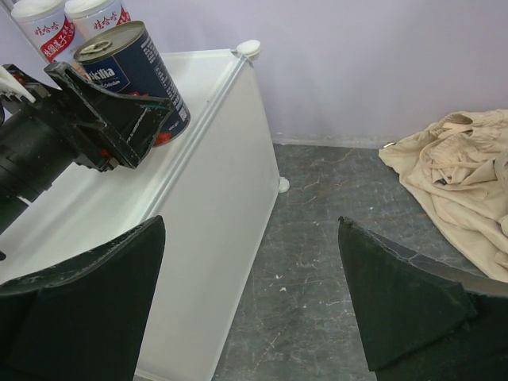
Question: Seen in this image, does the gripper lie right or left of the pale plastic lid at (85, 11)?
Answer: Right.

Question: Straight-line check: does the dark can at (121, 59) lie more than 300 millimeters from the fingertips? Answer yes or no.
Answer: No.

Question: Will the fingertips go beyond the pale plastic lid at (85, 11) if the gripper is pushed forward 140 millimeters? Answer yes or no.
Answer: No.

